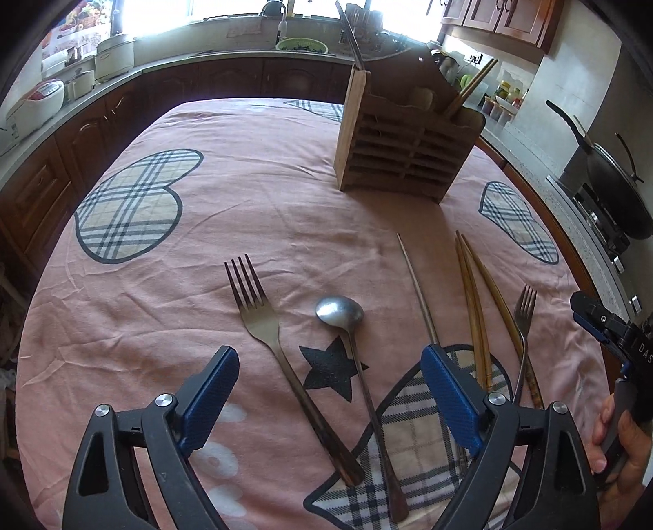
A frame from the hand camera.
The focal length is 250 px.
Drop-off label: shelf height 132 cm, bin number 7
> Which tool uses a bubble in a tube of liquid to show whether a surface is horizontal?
A spirit level
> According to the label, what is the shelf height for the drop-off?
132 cm
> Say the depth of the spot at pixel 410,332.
Looks like 17.9 cm.
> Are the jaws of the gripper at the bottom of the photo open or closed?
The gripper's jaws are open.
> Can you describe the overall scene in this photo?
This is a kitchen with a table covered by a pink cloth, on which forks, a spoon and chopsticks are laid out near a wooden utensil holder. Dark wooden cabinets and a counter curve around behind the table, and a black pan is on the right. A gripper with blue pads reaches in from the bottom, and a hand holding a black device is visible at the right edge.
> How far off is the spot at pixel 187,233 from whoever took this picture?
Roughly 19.1 cm.
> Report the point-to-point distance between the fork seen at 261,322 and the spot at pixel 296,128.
It comes to 32.6 cm.
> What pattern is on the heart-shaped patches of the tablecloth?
The heart-shaped patches have a plaid pattern.
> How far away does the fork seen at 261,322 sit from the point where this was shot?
16.2 cm from the camera.
